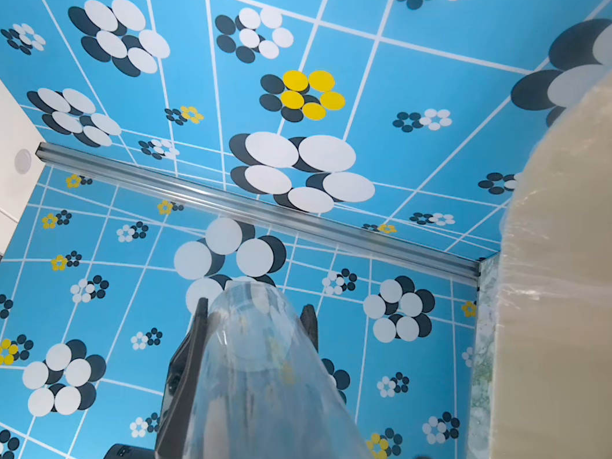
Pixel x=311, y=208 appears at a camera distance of 775 millimetres.
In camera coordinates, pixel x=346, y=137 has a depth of 574 millimetres.
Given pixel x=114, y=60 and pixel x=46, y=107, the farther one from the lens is pixel x=46, y=107.
